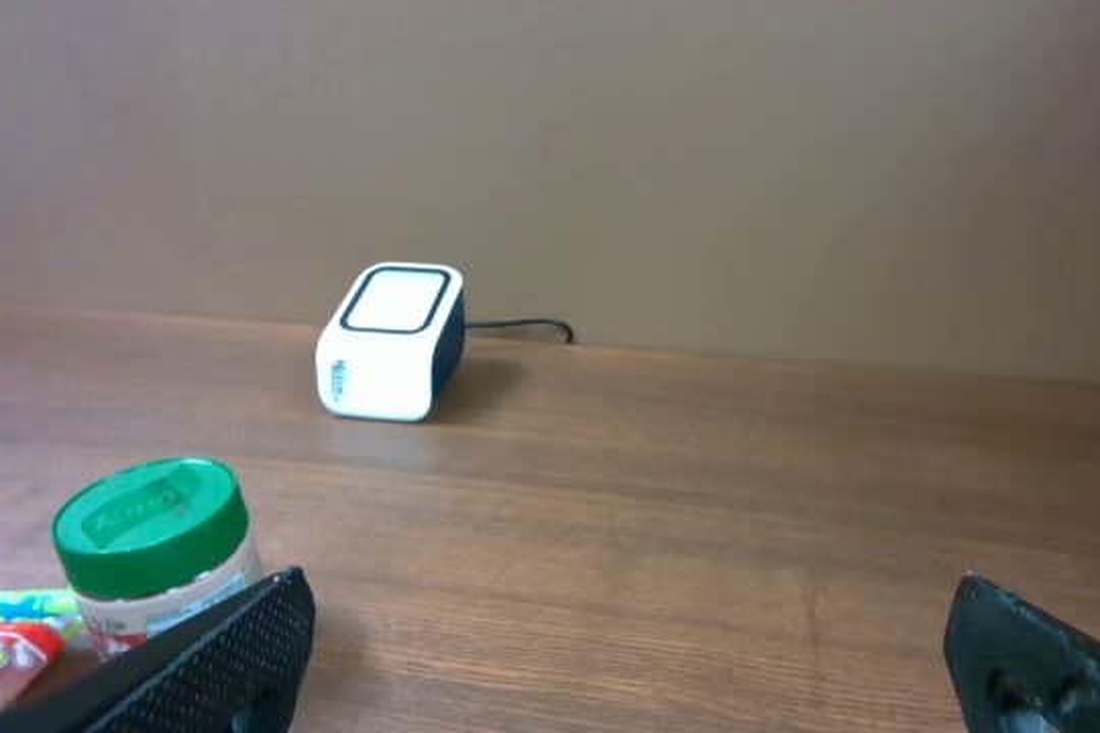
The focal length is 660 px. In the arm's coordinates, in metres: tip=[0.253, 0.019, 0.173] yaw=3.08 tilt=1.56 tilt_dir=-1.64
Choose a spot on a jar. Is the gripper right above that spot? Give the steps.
Jar: pixel (153, 540)
Spot straight below the gripper: below the image
Gap right in the image ≈ -0.179 m
Gap up in the image ≈ 0.126 m
Image right, in the arm's axes = (cos(yaw), sin(yaw)) = (cos(3.08), sin(3.08)) = (-0.998, 0.062)
Image up, in the arm's axes = (-sin(yaw), cos(yaw)) = (-0.062, -0.998)
Move = gap right × image right + gap up × image up = -0.179 × (-0.998, 0.062) + 0.126 × (-0.062, -0.998) = (0.171, -0.137) m
New position = tip + move = (0.253, 0.019) + (0.171, -0.137) = (0.424, -0.118) m
Length of the move = √(0.171² + (-0.137)²) = 0.219 m
Lined up (within 0.02 m)? 0.219 ≥ 0.02, so no
